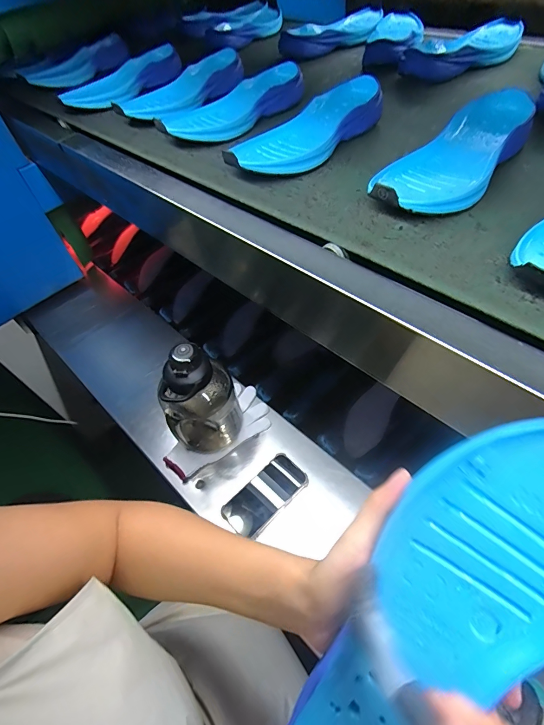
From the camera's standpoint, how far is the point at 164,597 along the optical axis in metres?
0.301

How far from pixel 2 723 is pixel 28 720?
0.038ft

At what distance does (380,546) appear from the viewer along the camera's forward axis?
220 mm

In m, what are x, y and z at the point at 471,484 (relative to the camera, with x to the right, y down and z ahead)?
(0.112, 0.068, 0.209)

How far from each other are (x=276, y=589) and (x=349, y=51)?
94.4 centimetres

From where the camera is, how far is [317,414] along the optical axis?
76.4 centimetres

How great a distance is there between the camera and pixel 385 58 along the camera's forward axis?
65.1 centimetres

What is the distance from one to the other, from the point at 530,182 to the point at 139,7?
2.939ft

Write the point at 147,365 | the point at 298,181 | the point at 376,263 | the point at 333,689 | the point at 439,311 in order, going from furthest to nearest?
the point at 147,365
the point at 298,181
the point at 376,263
the point at 439,311
the point at 333,689

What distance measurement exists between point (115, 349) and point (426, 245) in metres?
0.723

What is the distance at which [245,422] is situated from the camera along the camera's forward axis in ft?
2.382

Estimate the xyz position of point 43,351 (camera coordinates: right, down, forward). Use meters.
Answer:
(-0.600, -0.030, 0.977)

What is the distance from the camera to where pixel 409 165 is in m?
0.437

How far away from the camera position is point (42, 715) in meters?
0.166

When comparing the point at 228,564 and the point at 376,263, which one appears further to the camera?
the point at 376,263

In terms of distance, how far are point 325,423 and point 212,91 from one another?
0.633 metres

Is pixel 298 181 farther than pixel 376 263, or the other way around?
pixel 298 181

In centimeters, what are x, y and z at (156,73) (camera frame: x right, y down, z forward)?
(-21.7, -54.3, 70.0)

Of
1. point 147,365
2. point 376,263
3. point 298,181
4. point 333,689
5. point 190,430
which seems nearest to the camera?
point 333,689

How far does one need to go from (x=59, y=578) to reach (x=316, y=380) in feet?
1.998

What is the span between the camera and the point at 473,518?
0.682ft

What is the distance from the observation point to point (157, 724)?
0.207m

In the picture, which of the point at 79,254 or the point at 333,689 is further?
the point at 79,254
